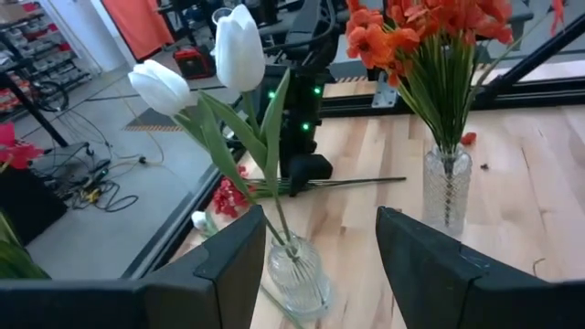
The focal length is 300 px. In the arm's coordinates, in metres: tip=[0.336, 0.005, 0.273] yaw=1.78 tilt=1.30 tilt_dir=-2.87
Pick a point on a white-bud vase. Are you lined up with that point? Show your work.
White-bud vase: pixel (297, 273)
Where the gripper would land if lowered straight down: below the image
Gap right in the image ≈ -0.053 m
Gap up in the image ≈ 0.117 m
Image right, in the arm's axes = (cos(yaw), sin(yaw)) = (cos(1.78), sin(1.78)) = (-0.208, 0.978)
Image up, in the arm's axes = (-sin(yaw), cos(yaw)) = (-0.978, -0.208)
Move = gap right · image right + gap up · image up = -0.053 · (-0.208, 0.978) + 0.117 · (-0.978, -0.208) = (-0.103, -0.076) m
New position = tip + move = (0.336, 0.005) + (-0.103, -0.076) = (0.233, -0.071) m
Length of the move = √((-0.103)² + (-0.076)²) = 0.128 m
Lined up (within 0.02 m)? 0.128 ≥ 0.02, so no
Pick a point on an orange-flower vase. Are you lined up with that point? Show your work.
Orange-flower vase: pixel (446, 186)
Where the gripper would land if lowered straight down: below the image
Gap right in the image ≈ 0.135 m
Gap up in the image ≈ 0.198 m
Image right, in the arm's axes = (cos(yaw), sin(yaw)) = (cos(1.78), sin(1.78)) = (-0.208, 0.978)
Image up, in the arm's axes = (-sin(yaw), cos(yaw)) = (-0.978, -0.208)
Move = gap right · image right + gap up · image up = 0.135 · (-0.208, 0.978) + 0.198 · (-0.978, -0.208) = (-0.222, 0.091) m
New position = tip + move = (0.336, 0.005) + (-0.222, 0.091) = (0.114, 0.096) m
Length of the move = √((-0.222)² + 0.091²) = 0.240 m
Lined up (within 0.02 m)? 0.240 ≥ 0.02, so no
